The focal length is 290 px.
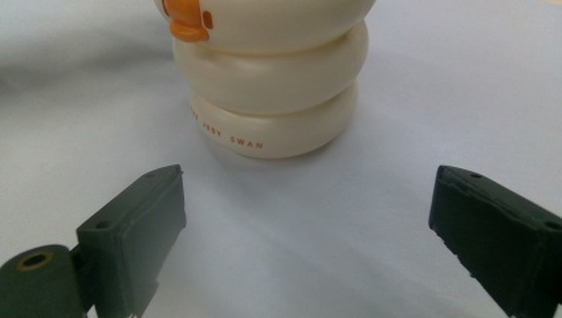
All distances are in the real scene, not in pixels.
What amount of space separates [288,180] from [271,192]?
0.012m

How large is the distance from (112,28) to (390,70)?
0.267 meters

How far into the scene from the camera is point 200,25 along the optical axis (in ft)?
0.340

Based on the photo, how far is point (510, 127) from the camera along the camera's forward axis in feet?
0.583

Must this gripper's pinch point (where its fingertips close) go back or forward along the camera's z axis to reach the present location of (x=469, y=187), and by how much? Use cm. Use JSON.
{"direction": "back", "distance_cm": 3.6}

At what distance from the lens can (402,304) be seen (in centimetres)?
11.5

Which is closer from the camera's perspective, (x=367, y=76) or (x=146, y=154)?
(x=146, y=154)

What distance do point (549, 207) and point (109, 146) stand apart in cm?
24.3

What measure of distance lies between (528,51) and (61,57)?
394mm

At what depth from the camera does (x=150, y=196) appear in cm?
7.4

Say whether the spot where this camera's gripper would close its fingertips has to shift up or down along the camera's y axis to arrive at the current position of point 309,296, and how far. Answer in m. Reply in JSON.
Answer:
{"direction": "down", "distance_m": 0.050}

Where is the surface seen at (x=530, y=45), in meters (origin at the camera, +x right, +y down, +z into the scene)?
(0.208, -0.094, 0.238)

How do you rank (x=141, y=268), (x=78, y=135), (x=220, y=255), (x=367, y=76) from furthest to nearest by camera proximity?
1. (x=367, y=76)
2. (x=78, y=135)
3. (x=220, y=255)
4. (x=141, y=268)

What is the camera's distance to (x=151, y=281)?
0.072 meters

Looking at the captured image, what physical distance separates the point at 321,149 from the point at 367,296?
83 millimetres

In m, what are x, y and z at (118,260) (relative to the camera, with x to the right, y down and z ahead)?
(-0.034, 0.021, 0.060)

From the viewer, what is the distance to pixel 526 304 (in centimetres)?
6.3

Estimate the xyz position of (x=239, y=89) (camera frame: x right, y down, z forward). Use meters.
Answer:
(-0.018, -0.030, 0.123)

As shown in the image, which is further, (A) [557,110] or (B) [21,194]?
(A) [557,110]

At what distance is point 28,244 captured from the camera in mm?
136

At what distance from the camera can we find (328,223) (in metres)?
0.139

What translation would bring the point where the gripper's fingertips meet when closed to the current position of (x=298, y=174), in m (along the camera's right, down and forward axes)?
(0.001, 0.002, 0.047)

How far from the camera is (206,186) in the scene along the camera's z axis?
15.5cm

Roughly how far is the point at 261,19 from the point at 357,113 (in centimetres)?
10.9

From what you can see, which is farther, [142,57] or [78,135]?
[142,57]

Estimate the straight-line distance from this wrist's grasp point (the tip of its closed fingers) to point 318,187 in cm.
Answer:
4.3

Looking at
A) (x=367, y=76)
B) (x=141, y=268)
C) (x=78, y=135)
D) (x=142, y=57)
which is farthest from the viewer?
(x=142, y=57)
